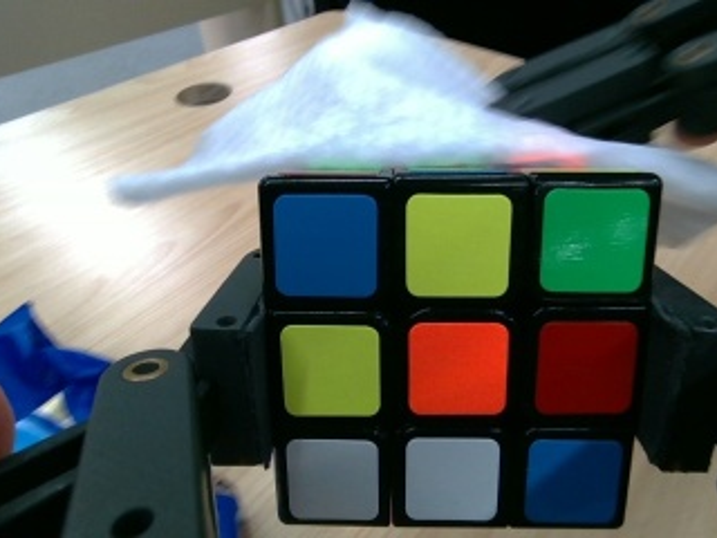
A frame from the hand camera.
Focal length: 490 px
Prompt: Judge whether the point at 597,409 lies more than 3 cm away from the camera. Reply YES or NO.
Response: YES

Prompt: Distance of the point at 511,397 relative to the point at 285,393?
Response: 3.5 cm

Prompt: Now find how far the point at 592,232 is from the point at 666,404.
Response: 2.6 cm

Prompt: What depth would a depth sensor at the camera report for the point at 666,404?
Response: 6.3 cm

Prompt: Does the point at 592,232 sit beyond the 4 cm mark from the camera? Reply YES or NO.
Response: YES

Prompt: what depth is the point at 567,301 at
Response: 7.0 cm

